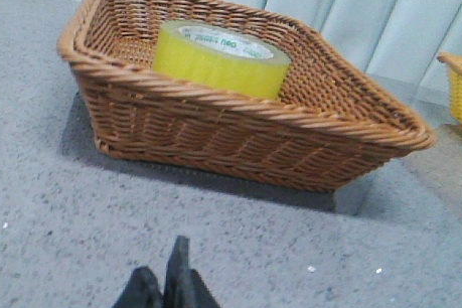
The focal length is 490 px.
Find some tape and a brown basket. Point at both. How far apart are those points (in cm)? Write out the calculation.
Tape: at (219, 57), depth ≈ 36.5 cm
Brown basket: at (333, 127), depth ≈ 28.4 cm
Offset in the image plane ≈ 8.4 cm
Depth offset = 36.5 − 28.4 = 8.1 cm
Distance = √(offset in the image plane² + depth offset²) = √(8.4² + 8.1²) = 11.7 cm
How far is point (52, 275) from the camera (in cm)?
21.5
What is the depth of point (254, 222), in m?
0.295
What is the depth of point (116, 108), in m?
0.291
